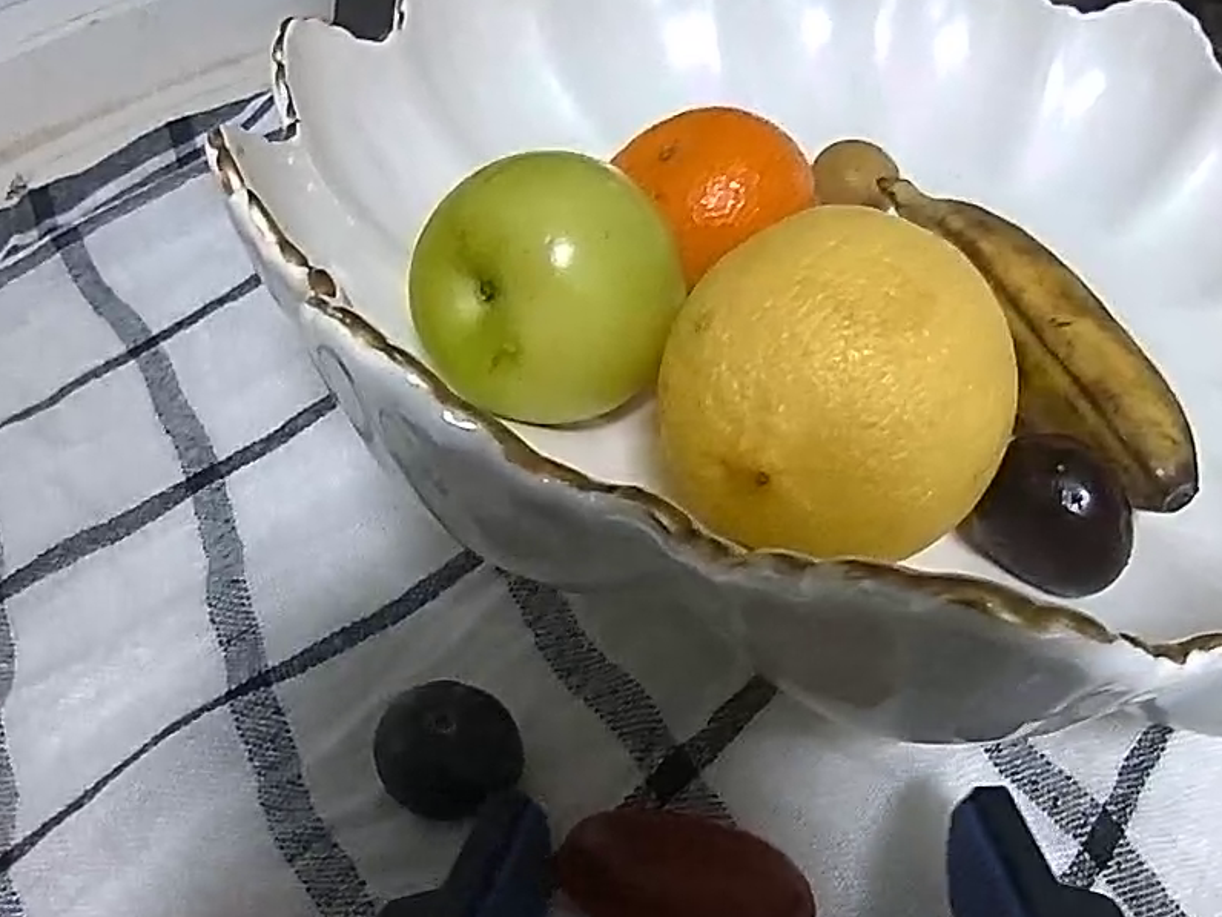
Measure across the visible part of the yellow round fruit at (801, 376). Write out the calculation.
Physical span ~ 5.1 cm
Endpoints: (664, 356), (1015, 409)
Apparent span = sqrt((1015 - 664)**2 + (409 - 356)**2) = 355 px
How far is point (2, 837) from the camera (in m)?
0.11
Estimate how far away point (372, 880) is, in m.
0.12
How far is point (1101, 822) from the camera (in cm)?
13.8
